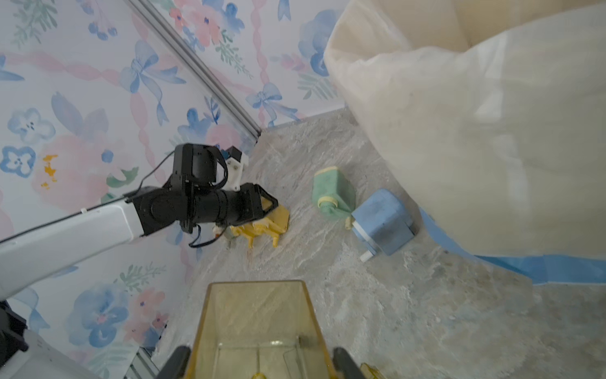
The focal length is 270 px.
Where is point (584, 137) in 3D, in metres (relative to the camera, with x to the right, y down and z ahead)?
(0.138, -0.023, 0.159)

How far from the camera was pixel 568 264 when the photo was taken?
286mm

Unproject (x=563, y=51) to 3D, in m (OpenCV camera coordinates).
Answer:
(0.114, -0.056, 0.143)

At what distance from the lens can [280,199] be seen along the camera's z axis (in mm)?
718

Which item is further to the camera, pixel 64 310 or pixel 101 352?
pixel 101 352

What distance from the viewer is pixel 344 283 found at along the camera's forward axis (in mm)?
479

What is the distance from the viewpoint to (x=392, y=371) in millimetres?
370

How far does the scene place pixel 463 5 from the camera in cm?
35.0

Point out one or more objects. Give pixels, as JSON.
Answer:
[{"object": "yellow tray", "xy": [253, 308]}]

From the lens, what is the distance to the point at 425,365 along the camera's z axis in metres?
0.356

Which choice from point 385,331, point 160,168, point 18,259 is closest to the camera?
point 18,259

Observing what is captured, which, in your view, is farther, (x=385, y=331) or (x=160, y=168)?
(x=160, y=168)

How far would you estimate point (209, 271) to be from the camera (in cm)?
72.2

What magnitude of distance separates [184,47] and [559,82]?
861 millimetres

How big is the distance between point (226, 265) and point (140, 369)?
34.9 centimetres

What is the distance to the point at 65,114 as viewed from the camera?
1.887 ft

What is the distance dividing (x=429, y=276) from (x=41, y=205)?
2.529 ft

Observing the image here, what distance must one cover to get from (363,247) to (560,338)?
249 mm
